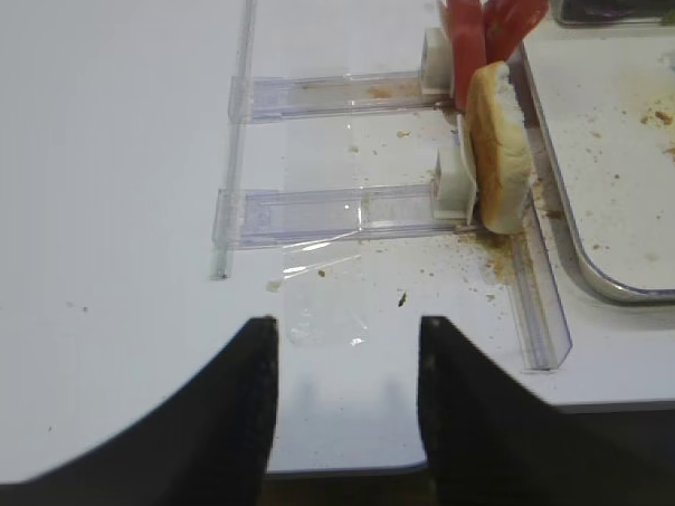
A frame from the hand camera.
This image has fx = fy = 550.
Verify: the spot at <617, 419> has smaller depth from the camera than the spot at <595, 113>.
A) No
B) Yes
B
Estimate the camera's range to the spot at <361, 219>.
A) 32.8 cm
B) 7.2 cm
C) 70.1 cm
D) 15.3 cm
A
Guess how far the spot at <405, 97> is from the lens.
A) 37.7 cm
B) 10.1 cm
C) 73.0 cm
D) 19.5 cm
A
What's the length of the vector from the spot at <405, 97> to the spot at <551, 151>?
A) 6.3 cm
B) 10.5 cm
B
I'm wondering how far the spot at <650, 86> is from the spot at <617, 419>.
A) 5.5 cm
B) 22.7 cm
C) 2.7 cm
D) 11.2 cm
B
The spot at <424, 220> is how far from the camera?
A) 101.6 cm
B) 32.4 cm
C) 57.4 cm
B
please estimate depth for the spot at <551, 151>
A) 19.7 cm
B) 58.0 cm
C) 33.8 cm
C
